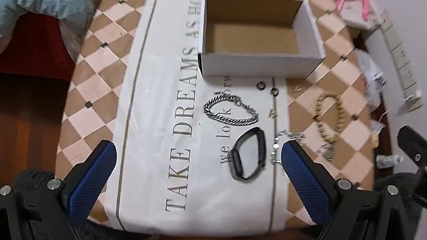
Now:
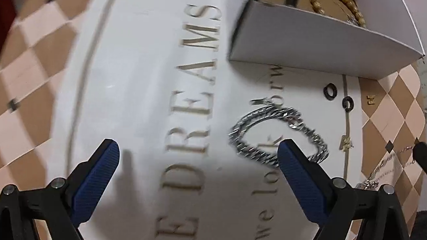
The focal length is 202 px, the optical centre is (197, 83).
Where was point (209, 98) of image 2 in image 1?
[194, 92]
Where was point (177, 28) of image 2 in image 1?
[178, 61]
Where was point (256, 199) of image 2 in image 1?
[218, 139]
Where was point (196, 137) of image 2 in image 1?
[188, 109]
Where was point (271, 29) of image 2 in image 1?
[213, 60]
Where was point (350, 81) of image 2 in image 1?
[278, 80]
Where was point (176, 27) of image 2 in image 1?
[178, 60]
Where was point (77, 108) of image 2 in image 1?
[131, 102]
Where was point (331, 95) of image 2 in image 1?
[261, 87]
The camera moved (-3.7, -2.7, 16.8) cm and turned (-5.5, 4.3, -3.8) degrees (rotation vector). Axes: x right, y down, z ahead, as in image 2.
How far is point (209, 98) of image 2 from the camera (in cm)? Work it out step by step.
Match in image 1: (194, 92)
Lens distortion: small
With the camera's turn undone = (194, 92) rotated by (5.5, -4.3, 3.8) degrees = (179, 72)
Disparity in x = 179 - 209 = -30 px
Pixels from centre = 179 - 197 = -18 px
Depth = (focal length · move right - pixels from centre · move ahead) / disparity = (202 · (-3.7) - (-18) · 16.8) / (-30) = (-747.4 - (-302.4)) / (-30) = -445 / (-30) = 14.8 cm
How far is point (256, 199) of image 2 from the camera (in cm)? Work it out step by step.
Match in image 1: (218, 139)
Lens distortion: too large to triangulate
Depth ≈ 12.1 cm
